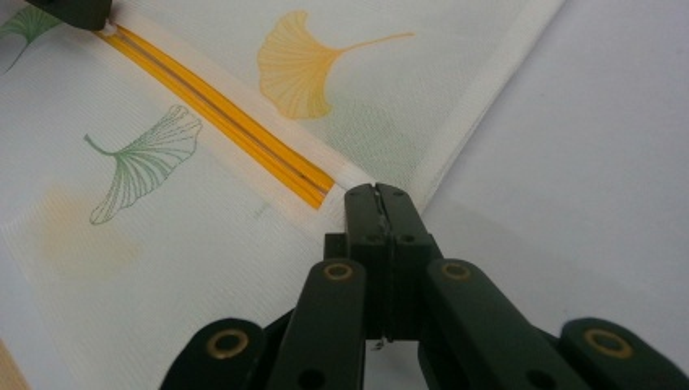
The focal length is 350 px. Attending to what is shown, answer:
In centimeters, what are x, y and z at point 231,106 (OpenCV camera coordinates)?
(-4.5, -3.6, 14.3)

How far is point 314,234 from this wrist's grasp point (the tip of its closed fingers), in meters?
0.019

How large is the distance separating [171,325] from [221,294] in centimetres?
2.0

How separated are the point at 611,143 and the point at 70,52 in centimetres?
23.9

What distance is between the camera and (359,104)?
13.2cm

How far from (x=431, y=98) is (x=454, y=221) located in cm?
4.7

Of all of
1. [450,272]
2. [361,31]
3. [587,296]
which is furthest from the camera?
[361,31]

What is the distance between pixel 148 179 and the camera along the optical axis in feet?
0.454

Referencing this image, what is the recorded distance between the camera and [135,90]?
157 mm

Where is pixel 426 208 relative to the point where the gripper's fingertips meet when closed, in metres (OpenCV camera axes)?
(0.018, -0.004, 0.002)

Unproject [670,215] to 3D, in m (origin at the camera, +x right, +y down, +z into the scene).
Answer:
(0.096, 0.006, 0.103)

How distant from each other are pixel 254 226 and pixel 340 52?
0.077 meters

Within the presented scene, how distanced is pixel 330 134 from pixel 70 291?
0.111 m

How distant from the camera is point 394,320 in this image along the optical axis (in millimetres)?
76

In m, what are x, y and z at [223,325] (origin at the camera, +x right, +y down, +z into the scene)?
(-0.021, 0.023, 0.061)

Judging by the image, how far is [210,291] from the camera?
118 millimetres

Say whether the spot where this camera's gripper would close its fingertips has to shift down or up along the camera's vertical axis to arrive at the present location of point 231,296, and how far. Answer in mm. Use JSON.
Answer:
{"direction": "down", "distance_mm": 25}

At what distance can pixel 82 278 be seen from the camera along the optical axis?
0.129m

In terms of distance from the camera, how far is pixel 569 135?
115mm

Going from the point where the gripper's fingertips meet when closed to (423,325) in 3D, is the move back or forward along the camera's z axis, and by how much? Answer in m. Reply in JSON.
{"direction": "back", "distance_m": 0.037}

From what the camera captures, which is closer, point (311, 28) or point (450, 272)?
point (450, 272)

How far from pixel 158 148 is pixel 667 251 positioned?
17.6 centimetres

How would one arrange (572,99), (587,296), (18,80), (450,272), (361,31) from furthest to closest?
1. (18,80)
2. (361,31)
3. (572,99)
4. (587,296)
5. (450,272)

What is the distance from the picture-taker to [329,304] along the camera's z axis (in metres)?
0.062

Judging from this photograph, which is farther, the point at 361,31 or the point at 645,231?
the point at 361,31

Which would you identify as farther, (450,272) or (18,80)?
(18,80)

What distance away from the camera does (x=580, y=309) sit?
0.321ft
